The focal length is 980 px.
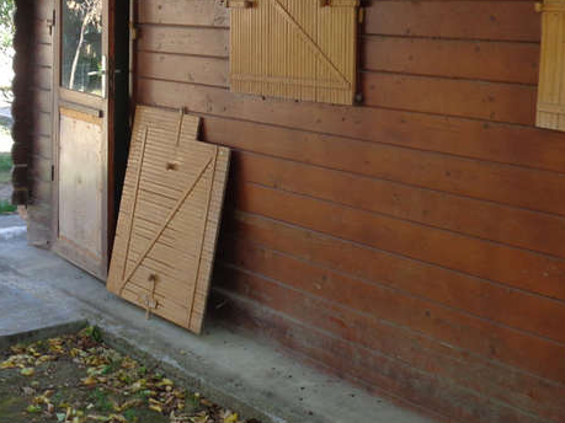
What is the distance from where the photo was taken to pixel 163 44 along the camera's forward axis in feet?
21.8

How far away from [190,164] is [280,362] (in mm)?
1445

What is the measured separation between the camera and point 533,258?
4312 mm

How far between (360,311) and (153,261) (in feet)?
5.95

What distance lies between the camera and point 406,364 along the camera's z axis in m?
5.01

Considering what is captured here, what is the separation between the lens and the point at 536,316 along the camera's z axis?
4328mm

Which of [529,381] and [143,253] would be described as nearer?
[529,381]

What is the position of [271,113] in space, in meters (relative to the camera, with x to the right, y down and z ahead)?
(-0.07, -0.58, 5.75)

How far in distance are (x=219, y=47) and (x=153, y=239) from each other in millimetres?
1378

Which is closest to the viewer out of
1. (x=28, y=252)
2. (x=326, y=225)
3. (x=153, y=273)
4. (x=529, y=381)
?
(x=529, y=381)

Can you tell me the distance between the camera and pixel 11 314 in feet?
21.6

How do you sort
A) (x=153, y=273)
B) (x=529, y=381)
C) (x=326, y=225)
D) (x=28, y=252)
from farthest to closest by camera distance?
1. (x=28, y=252)
2. (x=153, y=273)
3. (x=326, y=225)
4. (x=529, y=381)

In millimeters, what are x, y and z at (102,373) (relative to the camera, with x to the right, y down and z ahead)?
(-1055, 943, 5873)

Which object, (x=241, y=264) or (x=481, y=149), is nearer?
(x=481, y=149)

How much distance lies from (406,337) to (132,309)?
2.38 m

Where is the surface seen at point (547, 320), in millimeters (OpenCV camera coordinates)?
(1149, 469, 4281)

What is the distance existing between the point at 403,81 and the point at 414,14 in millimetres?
342

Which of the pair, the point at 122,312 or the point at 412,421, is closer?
the point at 412,421

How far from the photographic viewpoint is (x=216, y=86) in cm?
619

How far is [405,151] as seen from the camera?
192 inches

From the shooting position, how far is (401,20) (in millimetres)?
4829

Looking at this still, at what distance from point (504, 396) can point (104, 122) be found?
3.80m

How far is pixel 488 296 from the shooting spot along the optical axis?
4532 mm
